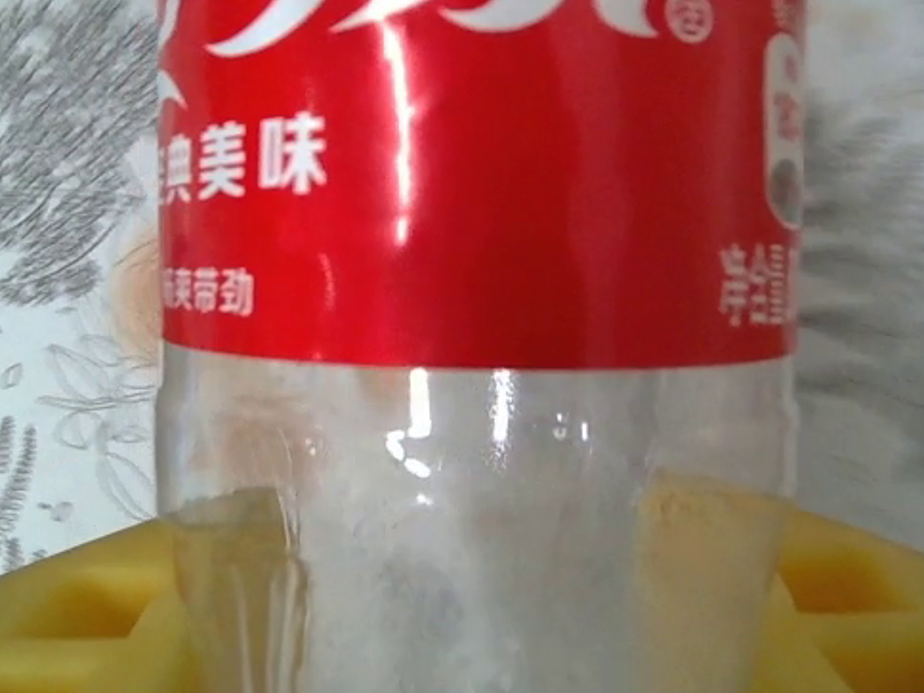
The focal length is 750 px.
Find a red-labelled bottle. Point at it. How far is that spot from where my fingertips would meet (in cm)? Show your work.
Where the fingertips would meet: pixel (459, 520), depth ≈ 9.3 cm
Red-labelled bottle: pixel (485, 37), depth ≈ 5.4 cm
Forward = object depth - fingertip depth = 5.4 - 9.3 = -3.9 cm
Right of the fingertips ≈ 0.1 cm
Down from the fingertips ≈ -5.0 cm
Distance = √(forward² + right² + down²) = √((-3.9)² + 0.1² + (-5.0)²) = 6.3 cm
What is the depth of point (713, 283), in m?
0.061
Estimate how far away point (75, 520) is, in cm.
17.7
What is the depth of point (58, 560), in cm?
7.1
